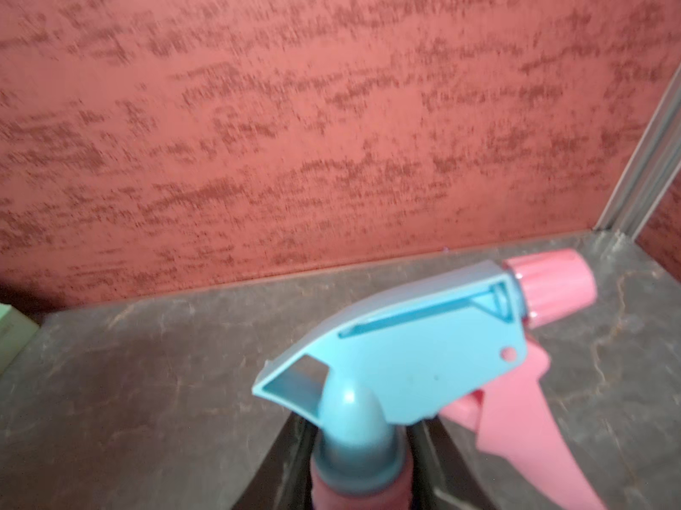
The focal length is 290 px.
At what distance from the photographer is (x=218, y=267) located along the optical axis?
0.424 m

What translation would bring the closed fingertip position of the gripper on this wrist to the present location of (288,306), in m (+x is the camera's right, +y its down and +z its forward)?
(-0.071, 0.011, 0.273)

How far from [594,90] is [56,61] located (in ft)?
1.680

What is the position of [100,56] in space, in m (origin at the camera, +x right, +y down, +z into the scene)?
(-0.205, -0.159, 0.257)

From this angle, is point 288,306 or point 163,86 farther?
point 288,306

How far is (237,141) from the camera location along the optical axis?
30.7 cm

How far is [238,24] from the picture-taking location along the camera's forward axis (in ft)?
0.799

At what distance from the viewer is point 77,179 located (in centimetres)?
33.0

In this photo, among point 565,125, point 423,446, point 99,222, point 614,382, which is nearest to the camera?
point 423,446

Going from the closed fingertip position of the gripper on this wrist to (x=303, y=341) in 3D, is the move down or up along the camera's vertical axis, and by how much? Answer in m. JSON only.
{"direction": "up", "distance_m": 0.027}

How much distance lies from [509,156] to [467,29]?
142mm

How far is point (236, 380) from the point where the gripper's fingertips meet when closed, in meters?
0.256

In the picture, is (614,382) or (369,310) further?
(614,382)

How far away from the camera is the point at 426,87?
0.278 meters

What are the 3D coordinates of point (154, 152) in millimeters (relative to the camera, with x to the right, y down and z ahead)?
(-194, -100, 313)

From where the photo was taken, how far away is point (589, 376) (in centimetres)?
25.2

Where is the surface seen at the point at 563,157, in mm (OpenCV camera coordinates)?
(273, -111, 329)

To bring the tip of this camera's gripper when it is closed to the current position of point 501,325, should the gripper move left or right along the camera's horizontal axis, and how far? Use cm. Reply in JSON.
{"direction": "right", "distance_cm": 2.9}

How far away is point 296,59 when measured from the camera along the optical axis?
26.0 centimetres

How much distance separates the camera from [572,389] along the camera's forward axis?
0.812 feet

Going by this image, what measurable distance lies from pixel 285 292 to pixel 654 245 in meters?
0.486

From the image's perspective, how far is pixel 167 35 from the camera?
0.248 meters

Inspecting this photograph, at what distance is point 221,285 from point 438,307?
40.1 cm

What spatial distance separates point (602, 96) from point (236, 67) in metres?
0.377

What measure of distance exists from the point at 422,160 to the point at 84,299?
515 millimetres

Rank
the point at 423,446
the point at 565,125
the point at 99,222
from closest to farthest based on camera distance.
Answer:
the point at 423,446
the point at 565,125
the point at 99,222

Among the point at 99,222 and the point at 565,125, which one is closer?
the point at 565,125
